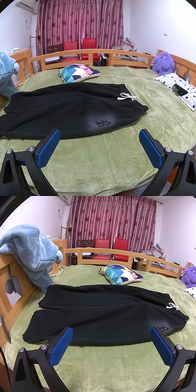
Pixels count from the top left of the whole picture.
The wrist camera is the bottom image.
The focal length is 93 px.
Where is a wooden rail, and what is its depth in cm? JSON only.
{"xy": [113, 252], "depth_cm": 105.2}
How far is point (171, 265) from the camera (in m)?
1.163
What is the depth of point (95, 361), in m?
0.279
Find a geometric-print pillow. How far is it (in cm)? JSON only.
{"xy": [120, 274], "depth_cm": 77.8}
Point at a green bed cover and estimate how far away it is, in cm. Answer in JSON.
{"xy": [110, 361], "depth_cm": 28.3}
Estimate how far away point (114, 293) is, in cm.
64.7
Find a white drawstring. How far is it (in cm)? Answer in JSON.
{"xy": [172, 306], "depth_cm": 56.4}
